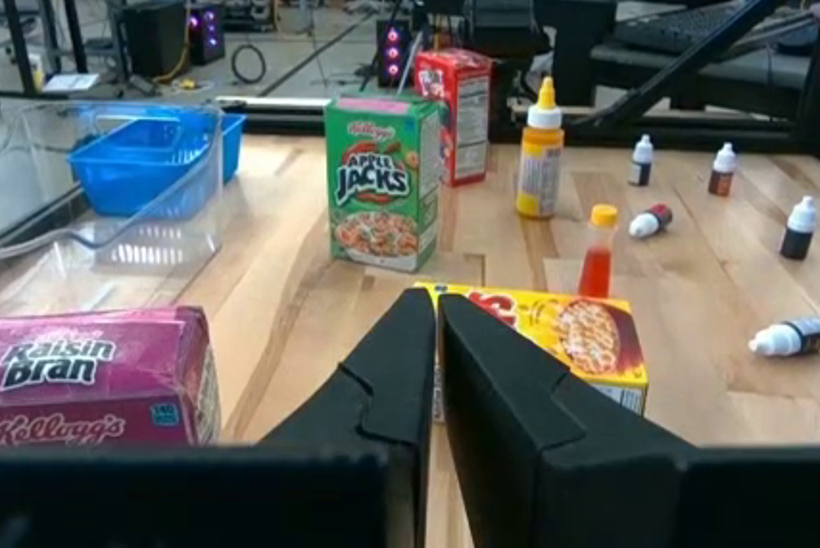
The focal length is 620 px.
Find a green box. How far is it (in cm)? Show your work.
Location: (383, 131)
Endpoints: (383, 99), (383, 266)
Size in the image = 266 − 99 = 167 px
Actual size ≈ 13.4 cm
Depth = focal length × actual size / size in the image = 620 × 13.4 / 167 = 49.7 cm
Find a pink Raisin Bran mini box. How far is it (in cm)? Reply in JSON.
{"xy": [96, 377], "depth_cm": 17.7}
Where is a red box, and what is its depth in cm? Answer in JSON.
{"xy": [452, 70], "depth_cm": 60.0}
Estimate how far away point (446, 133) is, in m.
0.630
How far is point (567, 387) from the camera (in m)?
0.070
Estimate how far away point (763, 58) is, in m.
0.825
